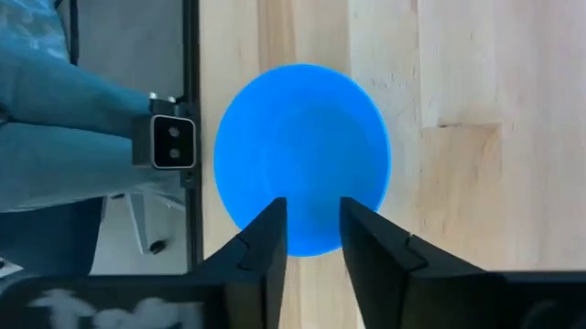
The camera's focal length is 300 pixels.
the blue bowl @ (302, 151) separation from fingertips	4.8 inches.
